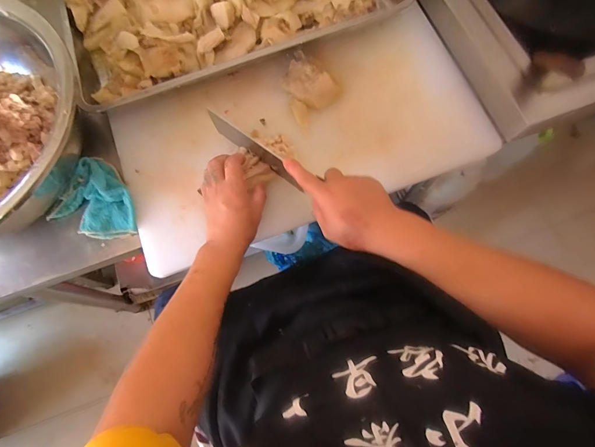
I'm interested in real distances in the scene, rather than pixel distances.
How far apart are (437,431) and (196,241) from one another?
406 millimetres

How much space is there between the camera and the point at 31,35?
0.509 metres

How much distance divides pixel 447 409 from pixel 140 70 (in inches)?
24.44

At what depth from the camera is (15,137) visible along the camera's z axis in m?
0.521

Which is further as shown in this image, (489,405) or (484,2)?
(484,2)

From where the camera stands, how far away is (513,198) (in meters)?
1.601

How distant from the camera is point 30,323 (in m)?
1.228

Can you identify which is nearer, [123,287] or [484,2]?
[484,2]

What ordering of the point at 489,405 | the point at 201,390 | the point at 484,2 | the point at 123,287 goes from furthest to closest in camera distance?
1. the point at 123,287
2. the point at 484,2
3. the point at 201,390
4. the point at 489,405

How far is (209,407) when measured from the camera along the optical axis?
0.481 m

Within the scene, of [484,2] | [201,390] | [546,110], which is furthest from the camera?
[484,2]

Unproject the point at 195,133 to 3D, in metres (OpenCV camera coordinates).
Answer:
(-0.174, -0.153, 0.575)

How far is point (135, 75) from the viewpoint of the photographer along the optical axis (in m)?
0.569

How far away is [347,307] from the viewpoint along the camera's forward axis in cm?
52.8

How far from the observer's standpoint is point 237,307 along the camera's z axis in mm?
560

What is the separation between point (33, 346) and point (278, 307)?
117.8 centimetres

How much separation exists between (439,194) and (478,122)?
46.5cm

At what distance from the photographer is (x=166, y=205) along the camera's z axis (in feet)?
1.774

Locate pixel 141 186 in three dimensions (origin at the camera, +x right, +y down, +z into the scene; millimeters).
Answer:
(-257, -61, 554)

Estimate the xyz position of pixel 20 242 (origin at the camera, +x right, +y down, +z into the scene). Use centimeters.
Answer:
(-45.0, 3.1, 54.2)

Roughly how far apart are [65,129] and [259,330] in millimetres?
399

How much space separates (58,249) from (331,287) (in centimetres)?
45.2

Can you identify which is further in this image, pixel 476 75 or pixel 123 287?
pixel 123 287
